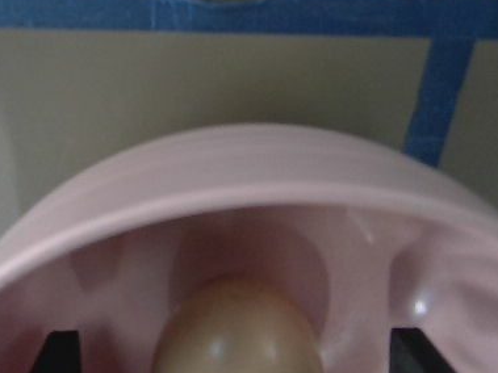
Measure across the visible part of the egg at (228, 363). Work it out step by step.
True size ~ 4.1 cm
Endpoints: (153, 363), (321, 363)
Apparent size = 321 - 153 = 168 px
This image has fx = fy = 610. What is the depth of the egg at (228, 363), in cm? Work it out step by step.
Depth = focal length * true size / apparent size = 610 * 4.1 / 168 = 14.9 cm
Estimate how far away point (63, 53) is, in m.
0.13
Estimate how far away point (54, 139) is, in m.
0.14
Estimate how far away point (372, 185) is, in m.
0.09
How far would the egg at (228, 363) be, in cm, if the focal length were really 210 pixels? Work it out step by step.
Depth = focal length * true size / apparent size = 210 * 4.1 / 168 = 5.1 cm
